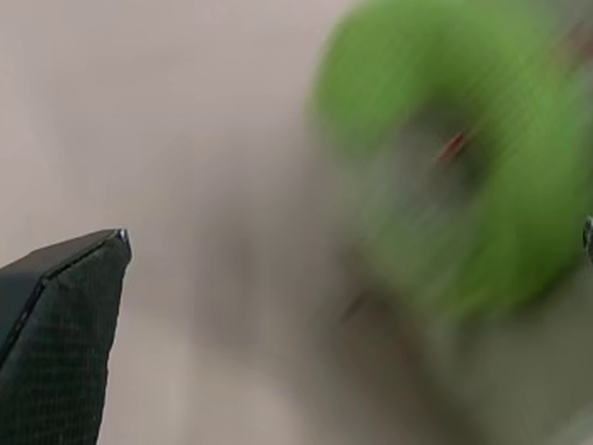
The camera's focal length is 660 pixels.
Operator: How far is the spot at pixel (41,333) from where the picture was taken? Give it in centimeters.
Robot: 7.1 centimeters
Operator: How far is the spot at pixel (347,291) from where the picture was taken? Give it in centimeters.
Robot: 23.3 centimeters
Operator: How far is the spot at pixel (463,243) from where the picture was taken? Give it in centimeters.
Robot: 15.9 centimeters
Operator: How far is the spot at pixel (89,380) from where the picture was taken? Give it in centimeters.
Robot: 8.3 centimeters
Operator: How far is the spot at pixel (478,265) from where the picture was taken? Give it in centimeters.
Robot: 15.7 centimeters
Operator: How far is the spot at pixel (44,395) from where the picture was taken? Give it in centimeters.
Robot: 7.1 centimeters
